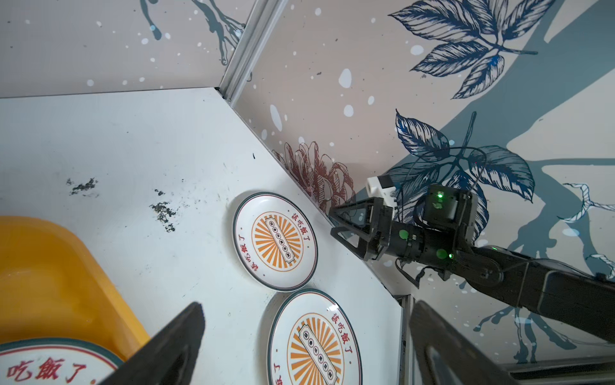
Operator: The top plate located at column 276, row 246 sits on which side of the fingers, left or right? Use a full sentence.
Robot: In this image, the top plate located at column 276, row 246 sits on the gripper's left.
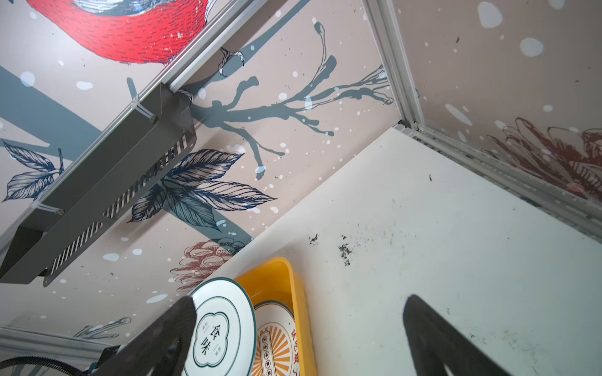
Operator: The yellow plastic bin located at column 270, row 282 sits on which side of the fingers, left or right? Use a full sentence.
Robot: In this image, the yellow plastic bin located at column 270, row 282 sits on the gripper's left.
